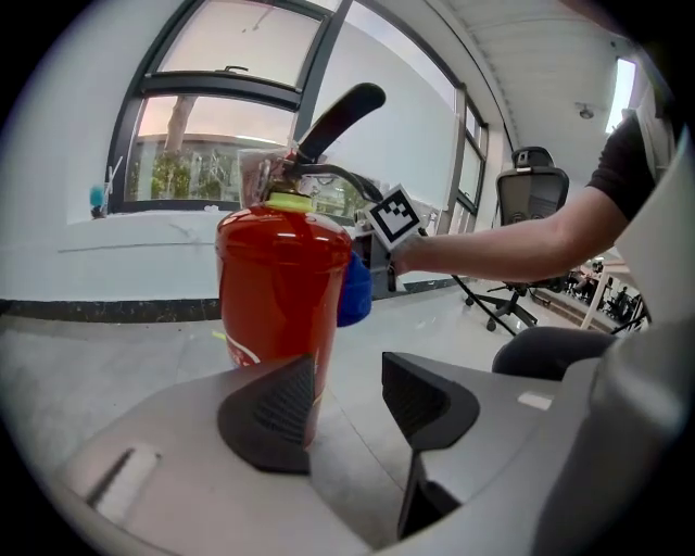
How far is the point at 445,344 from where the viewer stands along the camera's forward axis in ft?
2.114

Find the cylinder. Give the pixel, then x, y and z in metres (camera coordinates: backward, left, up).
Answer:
(282, 300), at (-0.119, 0.049, -0.019)

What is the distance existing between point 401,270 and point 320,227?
173 mm

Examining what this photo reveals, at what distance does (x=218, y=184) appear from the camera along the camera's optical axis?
64.6 cm

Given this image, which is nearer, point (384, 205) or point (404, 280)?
point (384, 205)

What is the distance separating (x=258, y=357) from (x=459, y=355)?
77.0cm

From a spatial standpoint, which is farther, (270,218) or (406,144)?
(406,144)

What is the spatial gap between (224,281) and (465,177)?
267.2cm

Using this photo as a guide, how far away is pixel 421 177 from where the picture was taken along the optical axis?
1.319m

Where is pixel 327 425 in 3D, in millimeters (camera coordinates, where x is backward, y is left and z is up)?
(-293, 43, -338)

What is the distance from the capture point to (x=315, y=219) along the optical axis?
127 millimetres

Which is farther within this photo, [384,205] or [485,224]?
[485,224]

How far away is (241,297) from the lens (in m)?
0.118

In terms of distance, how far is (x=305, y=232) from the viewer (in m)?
0.113

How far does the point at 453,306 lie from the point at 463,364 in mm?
657

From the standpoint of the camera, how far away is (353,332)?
2.098 feet

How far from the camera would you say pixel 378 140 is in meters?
0.956

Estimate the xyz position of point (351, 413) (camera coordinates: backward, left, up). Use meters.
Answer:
(-0.331, -0.012, -0.336)
